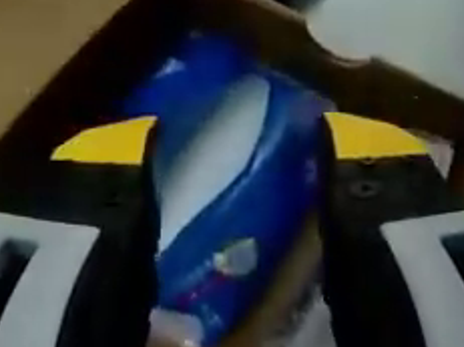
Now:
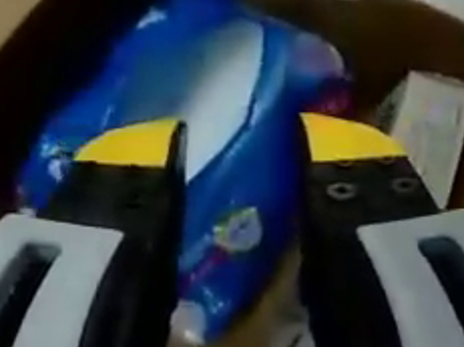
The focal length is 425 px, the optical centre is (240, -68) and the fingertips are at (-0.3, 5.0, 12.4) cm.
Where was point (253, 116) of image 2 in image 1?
[254, 164]
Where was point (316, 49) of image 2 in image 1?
[316, 105]
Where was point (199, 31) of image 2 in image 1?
[211, 83]
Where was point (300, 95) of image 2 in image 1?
[299, 144]
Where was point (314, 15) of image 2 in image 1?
[316, 75]
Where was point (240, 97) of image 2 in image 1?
[244, 146]
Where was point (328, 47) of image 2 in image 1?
[328, 103]
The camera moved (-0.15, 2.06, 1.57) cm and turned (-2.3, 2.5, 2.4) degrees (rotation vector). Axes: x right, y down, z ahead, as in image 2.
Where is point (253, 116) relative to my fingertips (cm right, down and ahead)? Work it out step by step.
Same point in image 1: (254, 164)
Lens distortion: too large to triangulate
Depth ≈ 13.0 cm
Right of the camera ≈ 0.4 cm
Down from the camera ≈ 6.0 cm
Offset = (right, down, depth) − fingertips = (0.4, 6.0, 13.0) − (-0.3, 5.0, 12.4) = (0.7, 1.0, 0.6) cm
Between the fingers? maybe
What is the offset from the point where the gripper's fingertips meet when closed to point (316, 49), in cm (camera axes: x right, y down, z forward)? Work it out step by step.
Same point in image 1: (316, 105)
Lens distortion: too large to triangulate
Depth ≈ 15.0 cm
Right of the camera ≈ 2.8 cm
Down from the camera ≈ 4.3 cm
Offset = (right, down, depth) − fingertips = (2.8, 4.3, 15.0) − (-0.3, 5.0, 12.4) = (3.1, -0.7, 2.6) cm
Between the fingers? no
